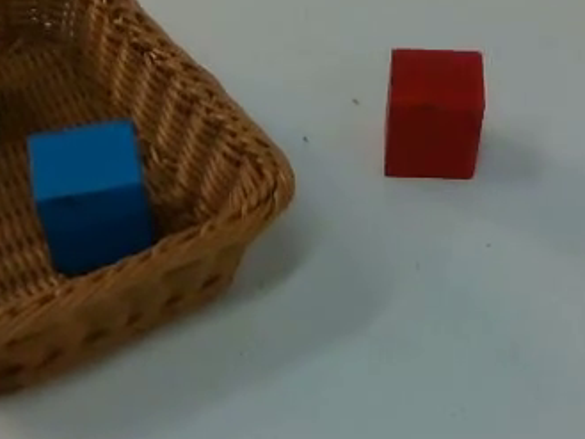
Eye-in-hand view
the red cube range from camera - 21.9 inches
depth reading for the basket - 20.0 inches
3D distance between the basket seen at (249,178) and the red cube seen at (432,111) - 4.4 inches
width of the red cube in scene - 1.9 inches
